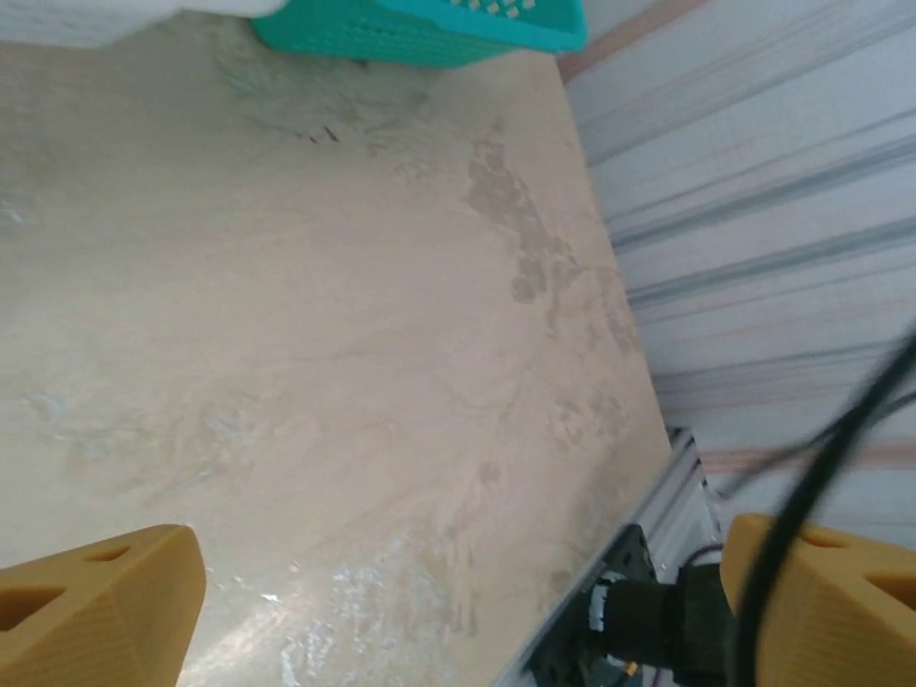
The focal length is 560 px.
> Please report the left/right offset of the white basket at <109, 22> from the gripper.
0.134 meters to the left
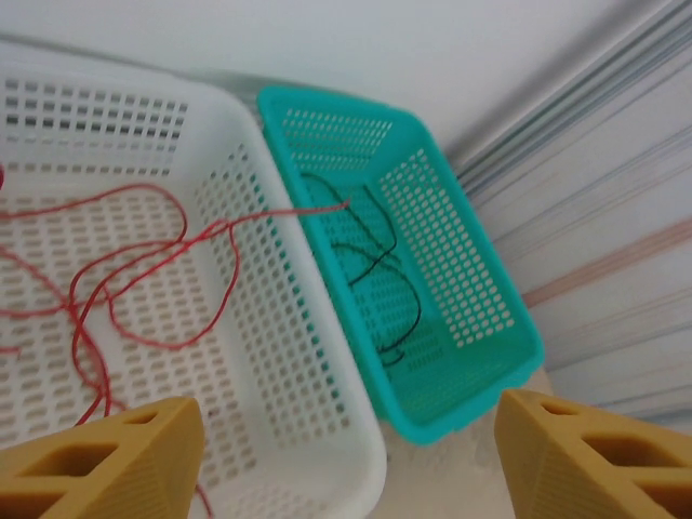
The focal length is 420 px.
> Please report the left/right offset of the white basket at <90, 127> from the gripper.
0.199 meters to the left
